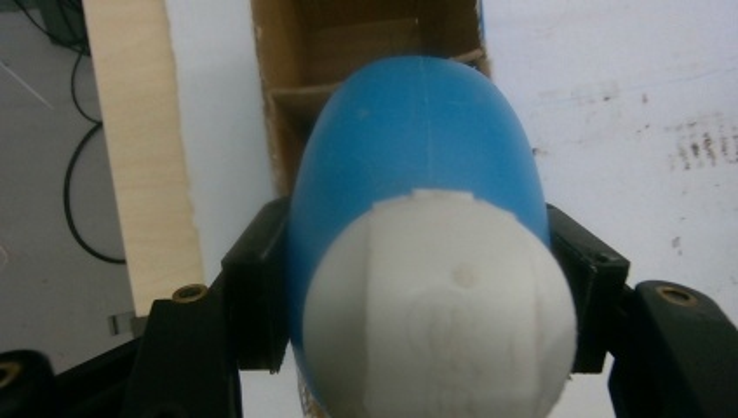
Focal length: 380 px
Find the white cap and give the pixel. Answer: (439, 309)
